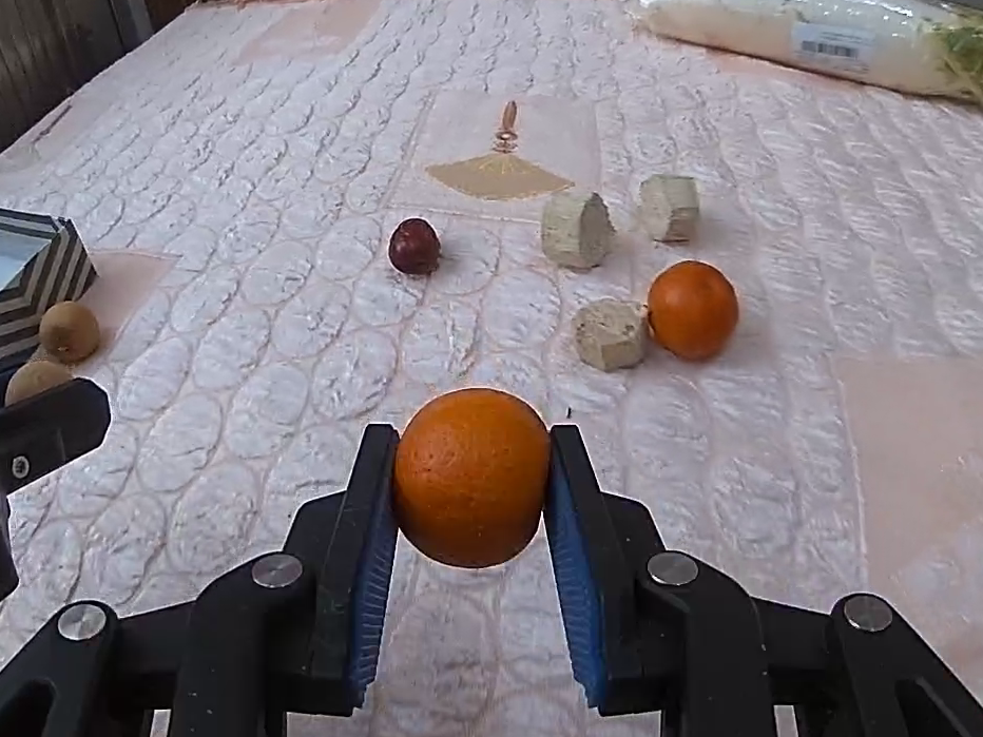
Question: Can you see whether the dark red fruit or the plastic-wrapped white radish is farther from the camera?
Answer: the plastic-wrapped white radish

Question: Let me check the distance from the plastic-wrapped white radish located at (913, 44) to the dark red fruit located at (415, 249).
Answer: 36.1 cm

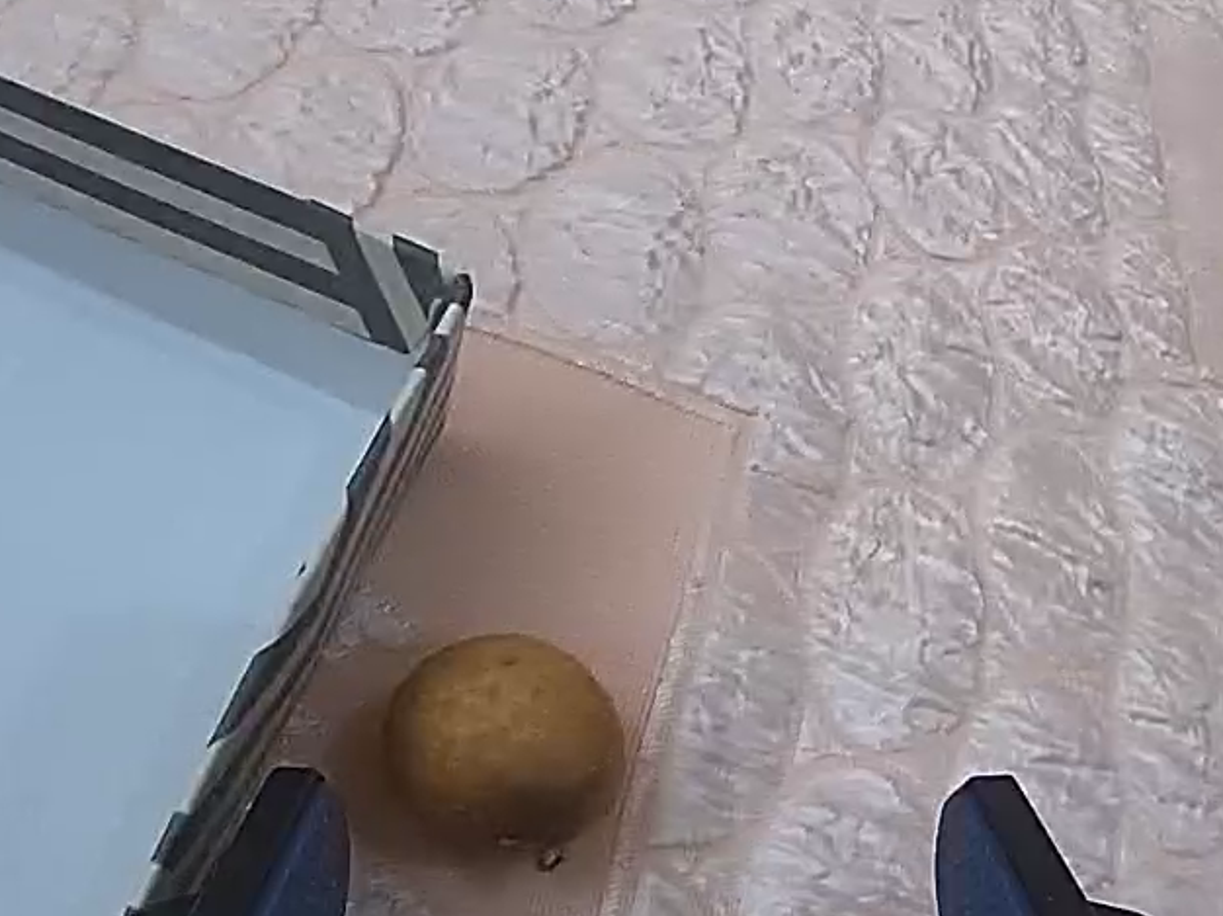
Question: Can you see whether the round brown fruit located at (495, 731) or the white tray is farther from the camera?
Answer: the white tray

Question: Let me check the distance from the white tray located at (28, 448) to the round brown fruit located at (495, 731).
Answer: 7.9 cm

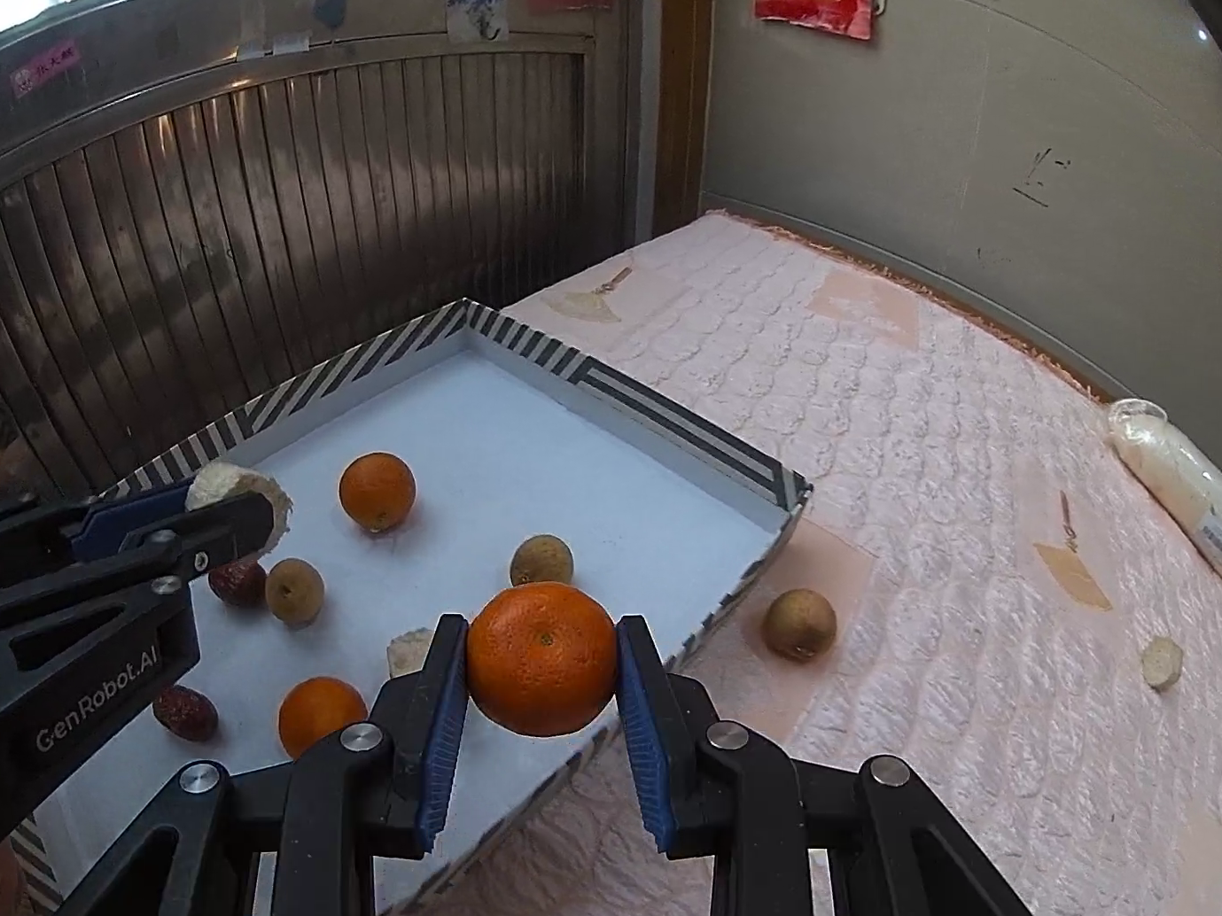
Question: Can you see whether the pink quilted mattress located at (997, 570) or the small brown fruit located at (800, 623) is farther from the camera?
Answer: the pink quilted mattress

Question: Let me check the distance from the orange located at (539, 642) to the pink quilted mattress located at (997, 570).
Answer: 26.4 cm

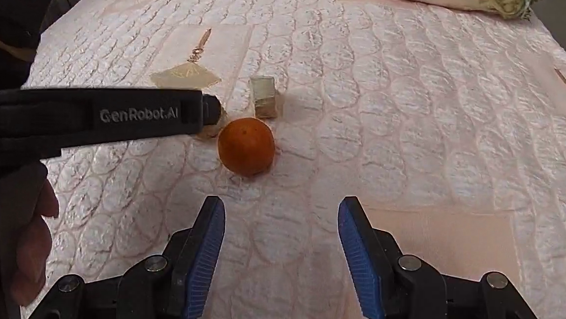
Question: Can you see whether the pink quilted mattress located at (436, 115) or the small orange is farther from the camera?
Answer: the pink quilted mattress

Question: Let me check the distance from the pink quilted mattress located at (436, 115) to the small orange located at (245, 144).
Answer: 13.7 cm

